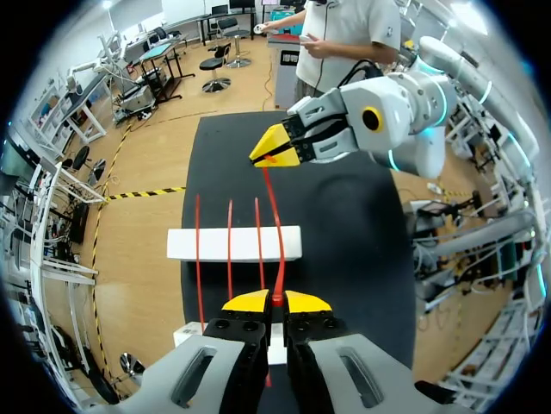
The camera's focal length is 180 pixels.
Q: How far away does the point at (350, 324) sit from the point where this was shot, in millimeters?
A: About 396 millimeters.
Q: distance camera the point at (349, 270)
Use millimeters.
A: About 445 millimeters.
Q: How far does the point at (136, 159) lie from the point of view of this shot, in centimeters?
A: About 138.4 centimeters.
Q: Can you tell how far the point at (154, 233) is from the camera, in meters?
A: About 1.177 meters.
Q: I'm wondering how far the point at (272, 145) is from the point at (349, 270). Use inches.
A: About 15.6 inches.
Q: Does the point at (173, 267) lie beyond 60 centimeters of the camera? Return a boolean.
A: True
